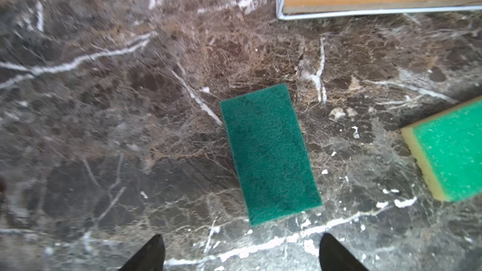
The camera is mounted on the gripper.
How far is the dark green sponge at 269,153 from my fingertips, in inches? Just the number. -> 3.8
